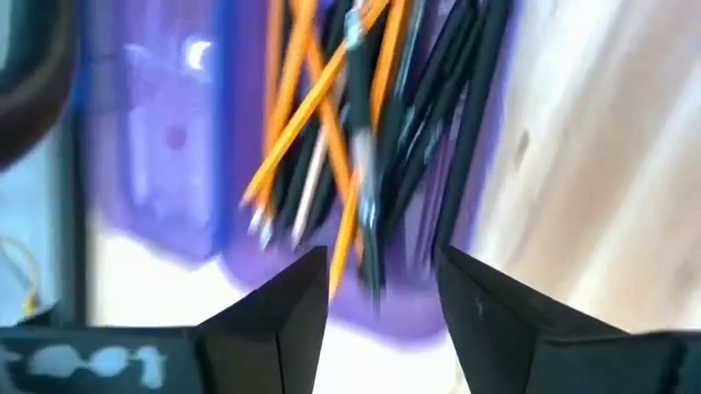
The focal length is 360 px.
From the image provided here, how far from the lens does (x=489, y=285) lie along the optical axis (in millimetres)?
78

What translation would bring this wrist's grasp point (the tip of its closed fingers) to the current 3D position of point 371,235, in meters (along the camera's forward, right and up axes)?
(0.059, -0.001, 0.002)

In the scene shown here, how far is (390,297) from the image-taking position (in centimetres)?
20.5

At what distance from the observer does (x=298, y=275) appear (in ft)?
0.272

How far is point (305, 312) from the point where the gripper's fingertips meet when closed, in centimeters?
4.3

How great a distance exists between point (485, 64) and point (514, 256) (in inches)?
3.65

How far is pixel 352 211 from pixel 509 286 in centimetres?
10.3

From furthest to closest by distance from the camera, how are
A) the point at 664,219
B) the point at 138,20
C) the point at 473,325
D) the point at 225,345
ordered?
the point at 138,20, the point at 664,219, the point at 473,325, the point at 225,345

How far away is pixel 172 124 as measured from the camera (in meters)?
0.235

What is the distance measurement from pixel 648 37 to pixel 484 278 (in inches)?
5.16

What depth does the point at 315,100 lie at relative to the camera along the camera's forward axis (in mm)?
172

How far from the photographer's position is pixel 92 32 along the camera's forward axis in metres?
0.241

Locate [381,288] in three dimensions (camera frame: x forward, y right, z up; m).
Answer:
(0.178, 0.014, -0.044)

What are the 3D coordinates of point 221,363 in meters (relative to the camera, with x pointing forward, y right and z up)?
(0.036, -0.013, -0.017)

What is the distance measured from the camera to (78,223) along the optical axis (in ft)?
0.915

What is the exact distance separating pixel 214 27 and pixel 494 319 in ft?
0.687

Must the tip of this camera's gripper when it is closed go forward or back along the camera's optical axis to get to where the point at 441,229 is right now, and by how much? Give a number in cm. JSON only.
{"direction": "forward", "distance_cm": 6.7}

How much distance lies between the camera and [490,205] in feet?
0.572

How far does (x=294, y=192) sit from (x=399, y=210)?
0.198ft

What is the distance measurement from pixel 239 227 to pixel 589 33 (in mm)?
200

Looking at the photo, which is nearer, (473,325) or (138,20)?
(473,325)

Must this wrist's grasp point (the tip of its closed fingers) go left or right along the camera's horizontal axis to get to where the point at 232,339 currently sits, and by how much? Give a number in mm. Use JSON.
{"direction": "left", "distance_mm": 23}

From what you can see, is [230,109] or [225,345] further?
[230,109]

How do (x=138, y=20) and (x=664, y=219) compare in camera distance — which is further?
(x=138, y=20)

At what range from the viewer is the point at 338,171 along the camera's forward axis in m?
0.176

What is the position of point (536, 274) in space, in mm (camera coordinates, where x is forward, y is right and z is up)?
(173, 90, -36)

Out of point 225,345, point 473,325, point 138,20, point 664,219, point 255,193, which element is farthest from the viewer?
point 138,20
